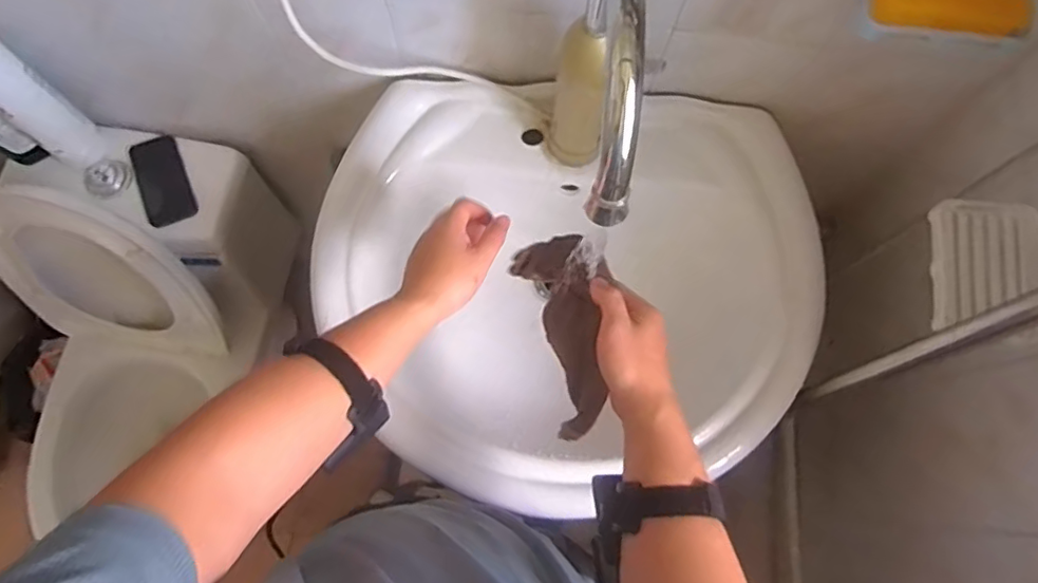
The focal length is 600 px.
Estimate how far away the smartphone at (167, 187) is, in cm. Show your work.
Edge pixels: (149, 139), (177, 222)
Physical size parallel to the image plane ≈ 13.3 cm
Apparent size = √((177 - 149)² + (222 - 139)²) = 88 px
Distance from the camera = focal length × physical size / apparent size = 600 × 13.3 / 88 = 90.7 cm
